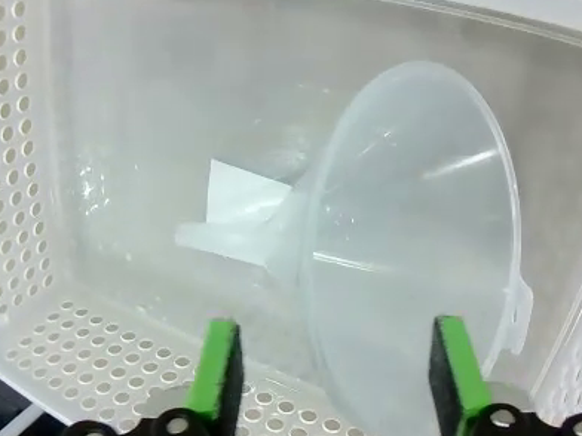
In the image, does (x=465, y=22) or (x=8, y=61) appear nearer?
(x=465, y=22)

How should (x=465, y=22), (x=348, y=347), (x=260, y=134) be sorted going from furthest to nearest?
(x=348, y=347) → (x=260, y=134) → (x=465, y=22)

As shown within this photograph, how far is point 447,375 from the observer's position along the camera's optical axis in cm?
12.2

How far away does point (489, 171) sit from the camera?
0.176 meters

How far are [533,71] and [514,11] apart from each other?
0.076 meters

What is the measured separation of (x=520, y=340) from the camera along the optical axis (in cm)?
19.6

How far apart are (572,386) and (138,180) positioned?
0.685ft

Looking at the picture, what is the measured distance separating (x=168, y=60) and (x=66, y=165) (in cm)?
9.6

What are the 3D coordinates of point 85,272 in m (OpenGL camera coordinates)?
(-0.120, -0.032, -0.298)

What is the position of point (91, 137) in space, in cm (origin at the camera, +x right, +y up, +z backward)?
(-9.9, 4.0, -25.2)

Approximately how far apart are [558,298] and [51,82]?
9.95 inches

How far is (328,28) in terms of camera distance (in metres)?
0.180

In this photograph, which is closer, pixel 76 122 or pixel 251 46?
pixel 251 46

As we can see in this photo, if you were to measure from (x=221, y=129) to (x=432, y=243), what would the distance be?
0.313ft

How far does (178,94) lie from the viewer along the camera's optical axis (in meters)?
0.219

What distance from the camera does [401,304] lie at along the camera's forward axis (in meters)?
0.213

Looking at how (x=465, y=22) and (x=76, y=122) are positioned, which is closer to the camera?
(x=465, y=22)

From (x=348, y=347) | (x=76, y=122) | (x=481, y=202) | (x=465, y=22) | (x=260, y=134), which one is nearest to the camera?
(x=465, y=22)

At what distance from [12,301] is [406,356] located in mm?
210

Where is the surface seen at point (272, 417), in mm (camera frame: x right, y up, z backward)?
(-9, -96, -246)

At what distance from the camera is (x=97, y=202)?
0.886 ft

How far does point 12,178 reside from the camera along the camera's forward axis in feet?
0.826

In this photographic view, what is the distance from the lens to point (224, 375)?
11.8 cm
